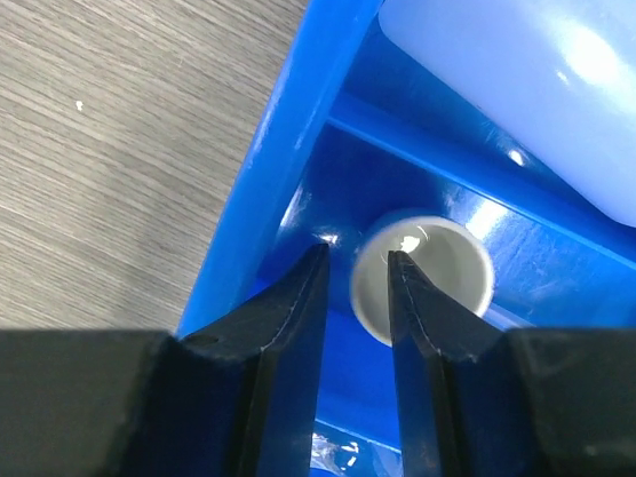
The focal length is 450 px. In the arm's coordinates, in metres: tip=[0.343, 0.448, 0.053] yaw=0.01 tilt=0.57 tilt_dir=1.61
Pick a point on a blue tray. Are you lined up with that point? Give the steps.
Blue tray: pixel (358, 169)
Where the gripper would land: (355, 258)
Error right in the picture ≈ 0.000 m
Error up in the picture ≈ 0.025 m
Picture right, in the arm's axes = (cos(yaw), sin(yaw)) = (cos(0.01), sin(0.01)) = (1.000, 0.010)
Picture up, in the arm's axes = (-sin(yaw), cos(yaw)) = (-0.010, 1.000)
Move = error right × picture right + error up × picture up = 0.000 × (1.000, 0.010) + 0.025 × (-0.010, 1.000) = (0.000, 0.025) m
New position = tip + move = (0.343, 0.448) + (0.000, 0.025) = (0.343, 0.473) m
Distance to move = √(0.000² + 0.025²) = 0.025 m
Lined up (within 0.02 m)? 0.025 ≥ 0.02, so no
